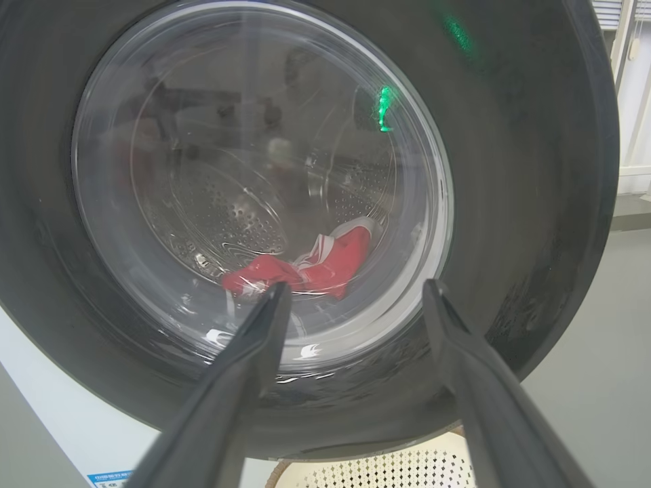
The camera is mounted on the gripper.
Please report the distance between the lens and the spot at pixel (x=630, y=259). (in cm) Round it. ~108 centimetres
What's the z-distance of the spot at pixel (x=392, y=17) from the camera? (in cm) Round it. ~26 centimetres
Is it the spot at pixel (x=34, y=385) or the spot at pixel (x=34, y=131) that's farther from the camera? the spot at pixel (x=34, y=385)
Quick one: depth of the spot at pixel (x=44, y=68)? (in cm) Round it. ~26 centimetres
Give the depth of the spot at pixel (x=91, y=407) relative to the camera. (in cm) Round it. ~39 centimetres
Distance between the spot at pixel (x=630, y=259) and the spot at pixel (x=392, y=17) please
(in cm) Round it. ~136 centimetres
Depth of the spot at pixel (x=70, y=294) from the viewer? (in cm) Round it. ~32 centimetres
